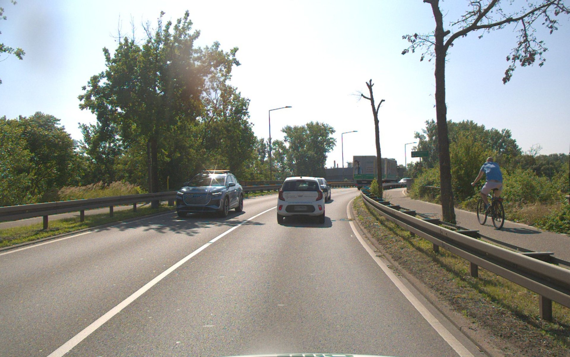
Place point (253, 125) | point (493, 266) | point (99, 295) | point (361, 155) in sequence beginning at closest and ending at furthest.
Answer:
point (493, 266)
point (99, 295)
point (253, 125)
point (361, 155)

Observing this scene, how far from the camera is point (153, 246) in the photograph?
10479 mm

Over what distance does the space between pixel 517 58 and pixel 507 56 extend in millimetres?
318

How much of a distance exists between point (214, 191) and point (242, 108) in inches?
1104

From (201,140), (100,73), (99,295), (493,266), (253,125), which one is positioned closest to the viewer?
(493,266)

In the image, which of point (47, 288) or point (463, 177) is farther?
point (463, 177)

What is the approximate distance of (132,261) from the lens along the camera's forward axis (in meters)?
8.45

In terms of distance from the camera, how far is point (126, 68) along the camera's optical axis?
20.3 meters

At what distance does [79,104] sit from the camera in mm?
20397

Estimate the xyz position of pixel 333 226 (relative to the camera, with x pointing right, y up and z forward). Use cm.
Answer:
(136, -148, 1475)

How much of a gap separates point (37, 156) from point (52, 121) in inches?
138

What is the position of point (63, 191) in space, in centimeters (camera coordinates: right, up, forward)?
(-1231, -81, 2608)

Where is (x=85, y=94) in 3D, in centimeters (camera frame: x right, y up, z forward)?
(-869, 329, 2038)

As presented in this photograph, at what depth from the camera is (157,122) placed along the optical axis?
2184 cm

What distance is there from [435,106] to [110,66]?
13.8 meters

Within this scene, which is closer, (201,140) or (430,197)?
(430,197)

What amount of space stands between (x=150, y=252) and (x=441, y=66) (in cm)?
696

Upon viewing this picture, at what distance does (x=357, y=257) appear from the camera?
9196 millimetres

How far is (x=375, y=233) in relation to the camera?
12100 mm

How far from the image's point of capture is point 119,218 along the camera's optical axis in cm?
1557

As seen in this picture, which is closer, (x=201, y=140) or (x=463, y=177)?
(x=463, y=177)

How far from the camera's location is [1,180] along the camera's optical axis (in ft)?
72.0

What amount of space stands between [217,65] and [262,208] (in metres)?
6.68
